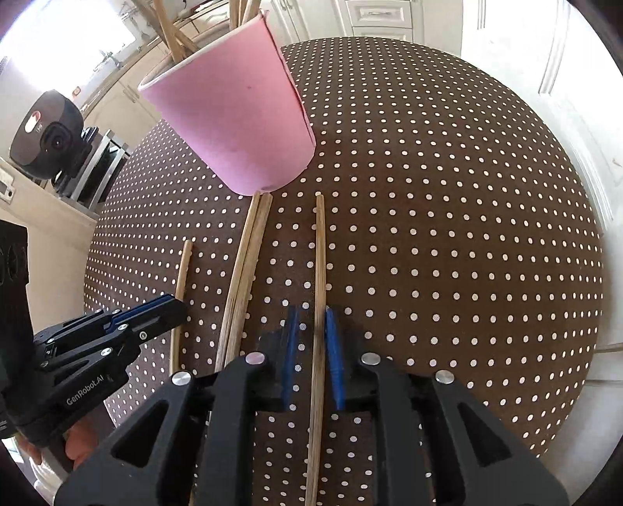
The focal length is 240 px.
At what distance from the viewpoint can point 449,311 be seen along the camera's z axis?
0.108 m

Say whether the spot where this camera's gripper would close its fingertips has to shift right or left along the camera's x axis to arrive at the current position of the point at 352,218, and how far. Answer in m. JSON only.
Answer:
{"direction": "right", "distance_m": 0.023}

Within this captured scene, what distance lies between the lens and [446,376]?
6.3cm

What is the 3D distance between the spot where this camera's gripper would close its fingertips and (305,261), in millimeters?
34

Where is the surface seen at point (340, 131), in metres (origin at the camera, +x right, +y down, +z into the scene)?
(0.021, -0.093, 0.163)

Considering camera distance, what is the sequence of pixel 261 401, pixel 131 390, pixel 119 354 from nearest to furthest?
pixel 261 401
pixel 119 354
pixel 131 390

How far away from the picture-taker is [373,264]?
126mm

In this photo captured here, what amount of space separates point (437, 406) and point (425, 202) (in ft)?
0.365

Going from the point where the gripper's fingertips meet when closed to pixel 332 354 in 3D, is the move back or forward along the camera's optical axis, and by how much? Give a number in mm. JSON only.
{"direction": "back", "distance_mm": 44}

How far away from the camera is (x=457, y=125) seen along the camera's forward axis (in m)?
0.140

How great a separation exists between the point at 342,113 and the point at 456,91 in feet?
0.379

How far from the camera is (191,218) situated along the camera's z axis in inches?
6.70

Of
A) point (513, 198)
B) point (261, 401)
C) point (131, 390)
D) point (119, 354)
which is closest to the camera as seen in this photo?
point (261, 401)

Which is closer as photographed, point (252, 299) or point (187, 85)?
point (187, 85)

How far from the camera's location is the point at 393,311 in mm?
116

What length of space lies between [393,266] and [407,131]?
102mm

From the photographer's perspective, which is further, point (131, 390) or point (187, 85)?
point (131, 390)

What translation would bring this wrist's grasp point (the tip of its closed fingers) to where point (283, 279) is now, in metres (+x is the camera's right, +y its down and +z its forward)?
(-0.017, -0.023, 0.007)

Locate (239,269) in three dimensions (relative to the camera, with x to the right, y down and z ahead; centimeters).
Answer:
(-4.3, 0.8, 13.8)

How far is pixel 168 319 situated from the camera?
0.130 m

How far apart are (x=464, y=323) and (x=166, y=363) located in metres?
0.192

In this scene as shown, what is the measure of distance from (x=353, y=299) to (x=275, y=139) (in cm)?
9.9

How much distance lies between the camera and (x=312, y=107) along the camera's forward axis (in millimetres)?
179

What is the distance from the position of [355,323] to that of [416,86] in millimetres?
205

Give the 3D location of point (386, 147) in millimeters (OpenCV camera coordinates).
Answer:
(51, -74, 148)

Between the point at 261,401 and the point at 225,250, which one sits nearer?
the point at 261,401

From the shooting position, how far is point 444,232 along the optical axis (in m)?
0.121
